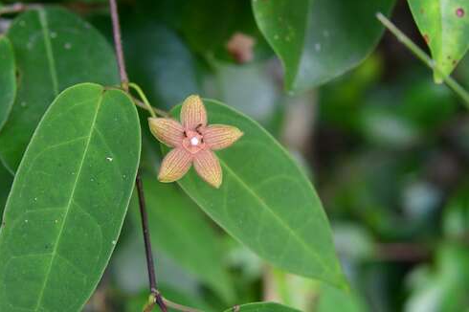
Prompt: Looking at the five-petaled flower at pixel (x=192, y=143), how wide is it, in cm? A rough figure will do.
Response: Something like 2 centimeters.

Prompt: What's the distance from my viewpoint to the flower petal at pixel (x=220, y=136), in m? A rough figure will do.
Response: The camera is 0.29 meters from the flower petal at pixel (x=220, y=136).

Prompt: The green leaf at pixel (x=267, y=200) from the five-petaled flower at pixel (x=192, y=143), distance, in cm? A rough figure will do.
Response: I'd say 3 centimeters.

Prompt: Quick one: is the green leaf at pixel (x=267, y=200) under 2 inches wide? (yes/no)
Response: yes

